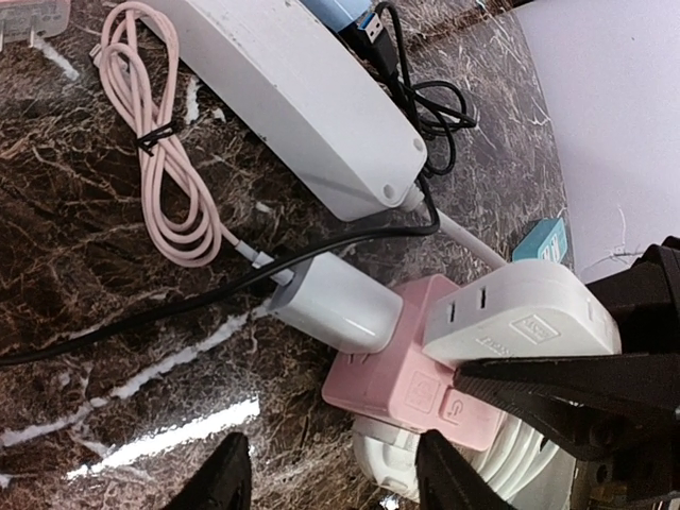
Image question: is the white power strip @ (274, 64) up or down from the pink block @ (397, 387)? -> up
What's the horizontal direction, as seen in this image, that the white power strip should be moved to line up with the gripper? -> right
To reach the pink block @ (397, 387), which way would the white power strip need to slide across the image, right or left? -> right
